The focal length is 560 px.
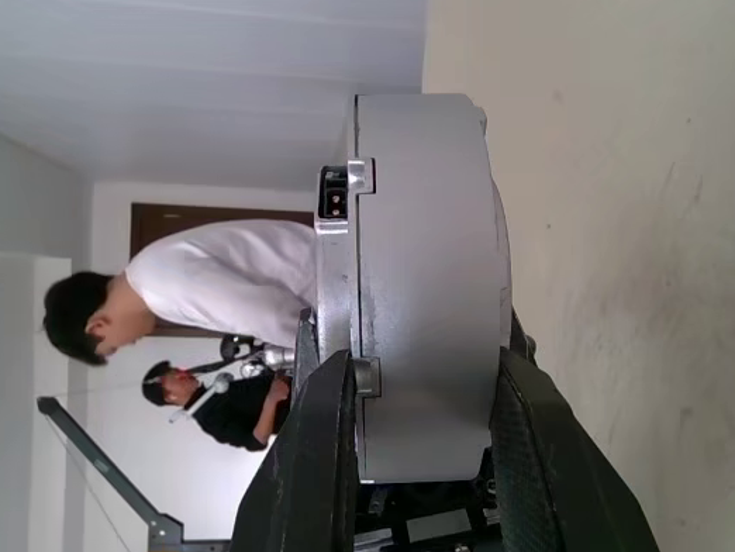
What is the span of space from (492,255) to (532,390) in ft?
0.074

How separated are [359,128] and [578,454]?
6.7 cm

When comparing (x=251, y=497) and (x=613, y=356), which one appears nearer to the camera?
(x=251, y=497)

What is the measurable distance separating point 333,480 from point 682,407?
0.205 m

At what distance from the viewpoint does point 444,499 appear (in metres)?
0.144

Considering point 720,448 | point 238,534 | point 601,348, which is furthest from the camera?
point 601,348

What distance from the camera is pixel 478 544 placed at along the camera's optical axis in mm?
142

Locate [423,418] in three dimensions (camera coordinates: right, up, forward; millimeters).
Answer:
(9, -24, 93)

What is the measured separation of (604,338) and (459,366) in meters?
0.220

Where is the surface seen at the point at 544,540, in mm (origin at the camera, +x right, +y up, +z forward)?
(22, -32, 67)

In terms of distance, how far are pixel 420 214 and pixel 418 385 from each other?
28 mm

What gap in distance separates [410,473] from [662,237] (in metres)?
0.194

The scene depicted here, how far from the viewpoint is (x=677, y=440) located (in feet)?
0.729

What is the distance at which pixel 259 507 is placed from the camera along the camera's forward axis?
0.215 feet

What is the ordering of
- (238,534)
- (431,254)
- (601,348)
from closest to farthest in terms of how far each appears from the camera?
(238,534) < (431,254) < (601,348)

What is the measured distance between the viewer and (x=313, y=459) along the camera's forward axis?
2.75 inches

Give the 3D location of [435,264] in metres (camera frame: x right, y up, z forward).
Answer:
(0.011, 0.002, 0.090)

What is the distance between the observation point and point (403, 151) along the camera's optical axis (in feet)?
0.328

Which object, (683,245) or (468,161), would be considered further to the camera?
(683,245)

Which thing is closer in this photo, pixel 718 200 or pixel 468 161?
pixel 468 161

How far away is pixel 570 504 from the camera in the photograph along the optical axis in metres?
0.066

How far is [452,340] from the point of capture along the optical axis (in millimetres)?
89

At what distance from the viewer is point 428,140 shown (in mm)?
101
